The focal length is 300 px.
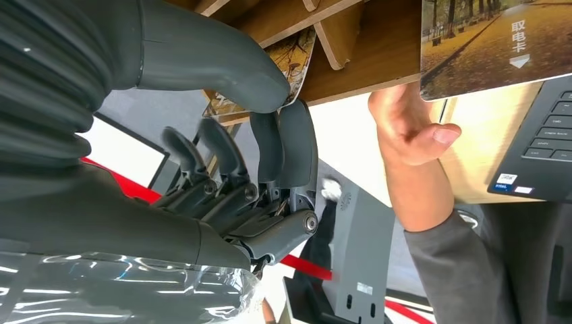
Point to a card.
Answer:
(496, 43)

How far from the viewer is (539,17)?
75 millimetres

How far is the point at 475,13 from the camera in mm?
85

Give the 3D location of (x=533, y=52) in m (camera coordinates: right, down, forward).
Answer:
(0.059, -0.026, 0.072)

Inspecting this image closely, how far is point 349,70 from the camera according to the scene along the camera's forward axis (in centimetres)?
11.9

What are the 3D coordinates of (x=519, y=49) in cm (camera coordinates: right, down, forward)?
(5.8, -2.8, 7.4)

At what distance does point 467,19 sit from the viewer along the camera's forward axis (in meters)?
0.086

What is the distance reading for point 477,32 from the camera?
0.082m

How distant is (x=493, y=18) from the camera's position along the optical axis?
8.1 centimetres

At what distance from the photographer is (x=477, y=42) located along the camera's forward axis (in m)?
0.081

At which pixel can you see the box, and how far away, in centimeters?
[363, 65], 11.5 centimeters

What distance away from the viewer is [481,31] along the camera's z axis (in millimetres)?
82

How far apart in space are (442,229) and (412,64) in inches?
13.14
